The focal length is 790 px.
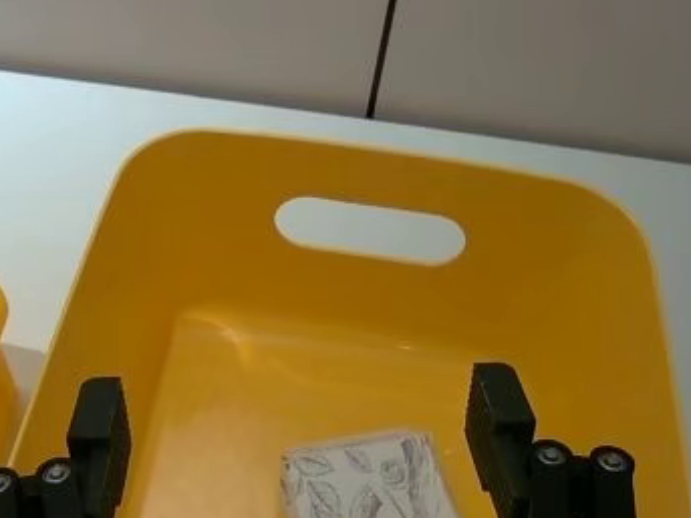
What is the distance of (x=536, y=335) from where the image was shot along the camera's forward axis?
366mm

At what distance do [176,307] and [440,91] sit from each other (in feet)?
0.630

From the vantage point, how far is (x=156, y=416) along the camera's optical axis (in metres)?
0.352

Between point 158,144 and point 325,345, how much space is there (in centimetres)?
14.0

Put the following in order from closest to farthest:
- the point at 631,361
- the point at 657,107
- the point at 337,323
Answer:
the point at 631,361 < the point at 337,323 < the point at 657,107

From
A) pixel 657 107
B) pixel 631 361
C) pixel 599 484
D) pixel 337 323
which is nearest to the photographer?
pixel 599 484

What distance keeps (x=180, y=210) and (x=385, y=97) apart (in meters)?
0.176

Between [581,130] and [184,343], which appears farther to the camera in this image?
[581,130]

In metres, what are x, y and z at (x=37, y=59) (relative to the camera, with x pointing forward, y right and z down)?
(0.465, -0.184, -0.119)

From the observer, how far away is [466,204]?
0.322m

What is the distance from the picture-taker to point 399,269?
13.99 inches

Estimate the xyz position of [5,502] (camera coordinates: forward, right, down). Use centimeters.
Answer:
(14.2, -6.5, 4.6)

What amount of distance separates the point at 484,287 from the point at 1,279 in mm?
236

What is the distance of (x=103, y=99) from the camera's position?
18.30 inches

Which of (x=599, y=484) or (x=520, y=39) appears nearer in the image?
(x=599, y=484)

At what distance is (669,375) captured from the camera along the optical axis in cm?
26.6

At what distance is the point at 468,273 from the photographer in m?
0.355

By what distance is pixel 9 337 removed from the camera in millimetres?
366

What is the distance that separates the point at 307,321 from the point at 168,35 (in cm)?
18.2

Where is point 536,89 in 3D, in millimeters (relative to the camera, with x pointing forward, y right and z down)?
(444, 102, -90)

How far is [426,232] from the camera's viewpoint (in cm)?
43.4

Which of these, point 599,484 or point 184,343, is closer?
point 599,484

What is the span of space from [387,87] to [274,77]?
6.4 cm
